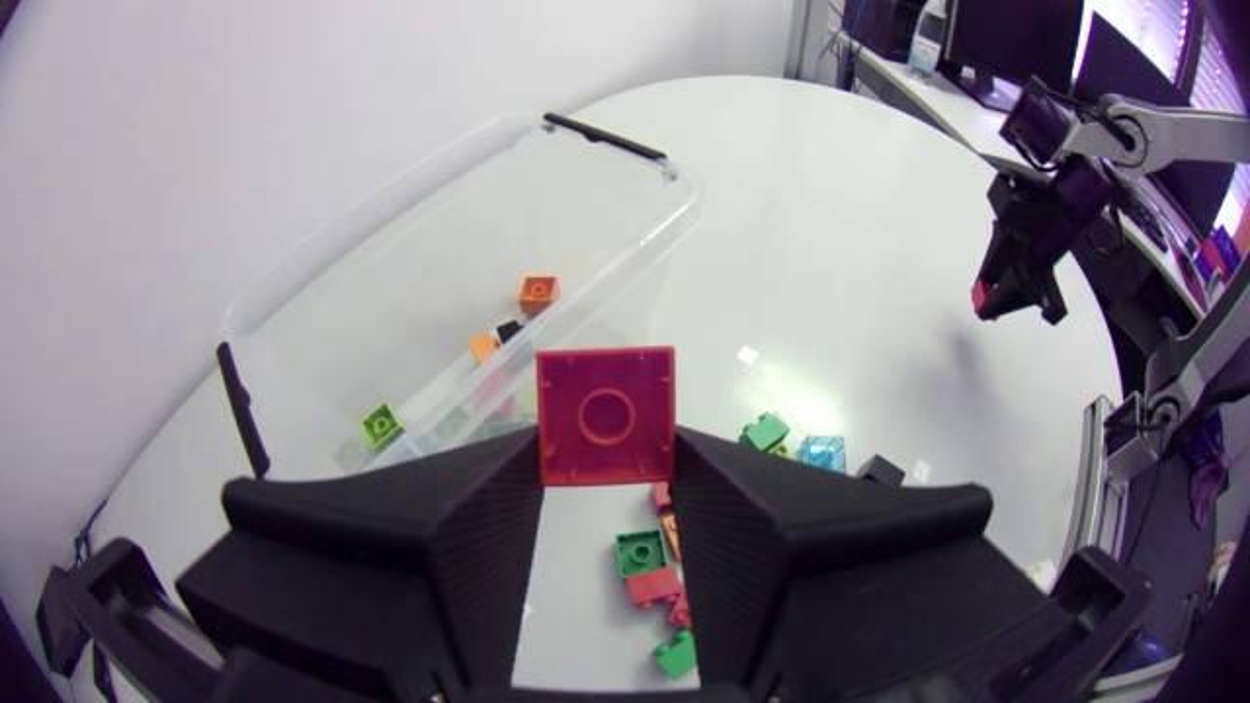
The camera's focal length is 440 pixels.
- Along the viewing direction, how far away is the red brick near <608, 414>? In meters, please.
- Its depth is about 0.100 m.
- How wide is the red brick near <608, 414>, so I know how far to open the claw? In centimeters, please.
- roughly 3.2 cm
